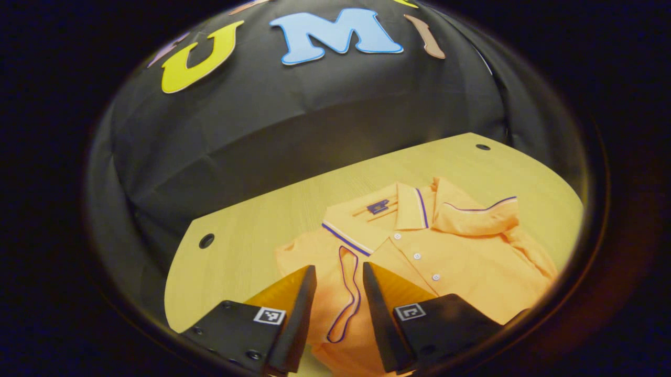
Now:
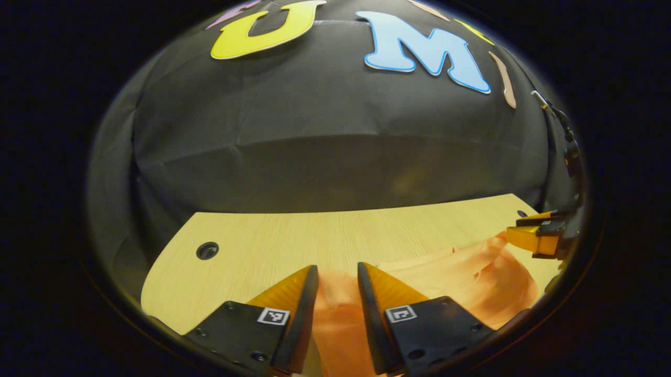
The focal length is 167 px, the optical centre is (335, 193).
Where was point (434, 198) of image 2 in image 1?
[380, 151]
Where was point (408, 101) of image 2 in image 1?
[323, 80]
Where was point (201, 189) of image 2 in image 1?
[192, 199]
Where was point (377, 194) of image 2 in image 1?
[326, 159]
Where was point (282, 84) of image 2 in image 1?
[227, 98]
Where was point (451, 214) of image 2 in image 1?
[399, 160]
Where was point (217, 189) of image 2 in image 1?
[204, 193]
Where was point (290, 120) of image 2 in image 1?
[240, 123]
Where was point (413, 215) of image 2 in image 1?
[362, 168]
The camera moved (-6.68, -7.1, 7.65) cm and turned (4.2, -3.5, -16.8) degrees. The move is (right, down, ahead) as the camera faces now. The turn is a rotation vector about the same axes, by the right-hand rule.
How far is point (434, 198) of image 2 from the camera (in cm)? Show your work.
Same point in image 1: (380, 151)
Lens distortion: too large to triangulate
Estimated depth: about 37.4 cm
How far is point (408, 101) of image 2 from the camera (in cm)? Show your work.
Same point in image 1: (323, 80)
Lens distortion: too large to triangulate
Estimated depth: about 26.5 cm
